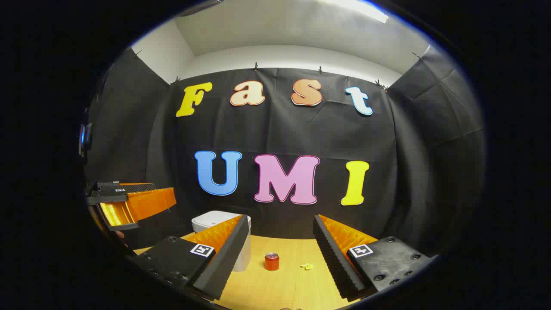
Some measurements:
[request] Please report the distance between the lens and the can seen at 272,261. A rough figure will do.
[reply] 0.45 m
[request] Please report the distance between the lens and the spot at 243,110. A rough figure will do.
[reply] 0.89 m
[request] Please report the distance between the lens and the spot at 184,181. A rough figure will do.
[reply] 0.82 m
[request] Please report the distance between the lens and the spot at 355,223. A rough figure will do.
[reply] 0.78 m
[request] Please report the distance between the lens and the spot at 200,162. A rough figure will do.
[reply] 0.82 m
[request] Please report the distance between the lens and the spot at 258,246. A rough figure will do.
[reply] 0.68 m
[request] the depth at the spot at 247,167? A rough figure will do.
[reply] 0.86 m
